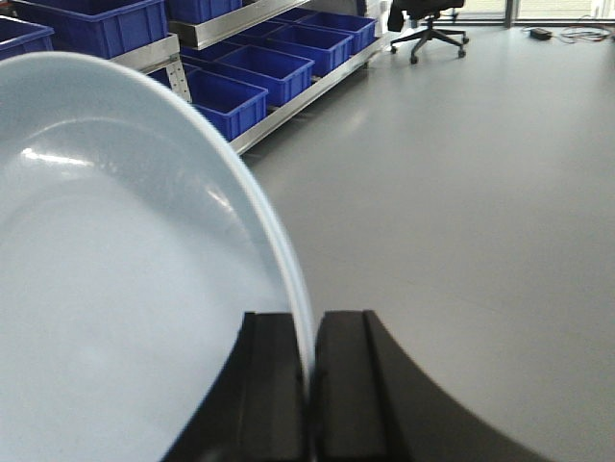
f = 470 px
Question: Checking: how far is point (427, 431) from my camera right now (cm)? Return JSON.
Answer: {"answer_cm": 6.9}

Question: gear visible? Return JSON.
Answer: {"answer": false}

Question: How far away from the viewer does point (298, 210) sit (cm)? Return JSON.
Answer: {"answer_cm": 209.0}

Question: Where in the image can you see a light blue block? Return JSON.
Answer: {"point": null}

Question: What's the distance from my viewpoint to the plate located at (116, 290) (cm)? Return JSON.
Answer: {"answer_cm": 15.3}

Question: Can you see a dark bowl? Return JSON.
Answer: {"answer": false}

